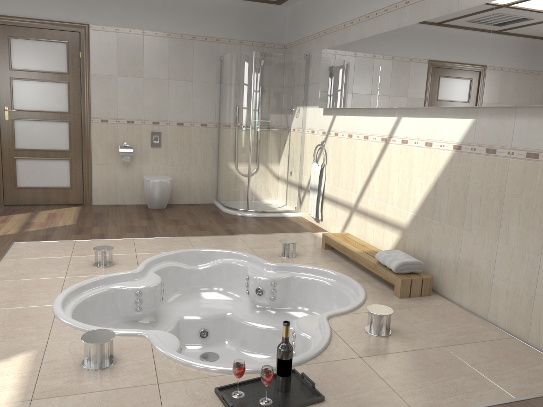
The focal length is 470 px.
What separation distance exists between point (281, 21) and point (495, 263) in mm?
4474

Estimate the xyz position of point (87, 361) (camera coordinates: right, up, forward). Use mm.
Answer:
(-862, -741, 2201)

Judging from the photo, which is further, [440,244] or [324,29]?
[324,29]

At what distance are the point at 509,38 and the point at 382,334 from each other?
1.80 metres

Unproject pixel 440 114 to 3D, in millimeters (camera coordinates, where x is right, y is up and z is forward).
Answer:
(1187, 624, 3304)

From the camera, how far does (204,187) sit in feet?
20.5

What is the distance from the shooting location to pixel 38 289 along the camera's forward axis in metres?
3.05

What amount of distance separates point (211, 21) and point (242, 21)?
397 mm

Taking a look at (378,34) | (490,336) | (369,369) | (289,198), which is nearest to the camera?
(369,369)

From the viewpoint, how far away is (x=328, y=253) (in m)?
4.23

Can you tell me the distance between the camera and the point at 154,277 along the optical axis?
3511mm

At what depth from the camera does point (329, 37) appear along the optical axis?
497cm

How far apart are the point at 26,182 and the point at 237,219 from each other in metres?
2.55

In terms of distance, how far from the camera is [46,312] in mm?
2717

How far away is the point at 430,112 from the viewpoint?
340 centimetres

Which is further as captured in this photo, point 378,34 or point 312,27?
point 312,27

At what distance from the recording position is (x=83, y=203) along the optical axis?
5.82 meters

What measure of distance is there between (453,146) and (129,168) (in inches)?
159

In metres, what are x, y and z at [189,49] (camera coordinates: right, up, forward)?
(-1.03, 1.92, 5.85)

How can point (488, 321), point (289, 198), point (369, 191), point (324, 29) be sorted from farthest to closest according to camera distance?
1. point (289, 198)
2. point (324, 29)
3. point (369, 191)
4. point (488, 321)

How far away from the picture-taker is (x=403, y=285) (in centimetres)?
320

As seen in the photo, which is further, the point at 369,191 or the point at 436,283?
the point at 369,191

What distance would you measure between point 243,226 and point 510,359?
3.14m
